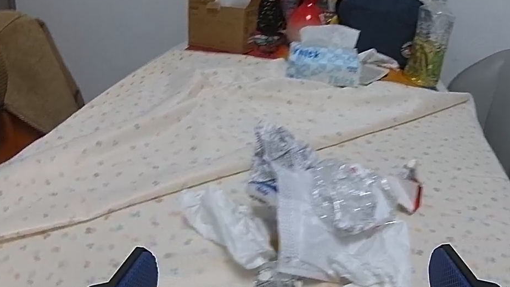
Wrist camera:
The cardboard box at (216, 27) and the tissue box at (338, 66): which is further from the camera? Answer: The cardboard box
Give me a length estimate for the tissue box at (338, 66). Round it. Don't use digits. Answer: Thirteen centimetres
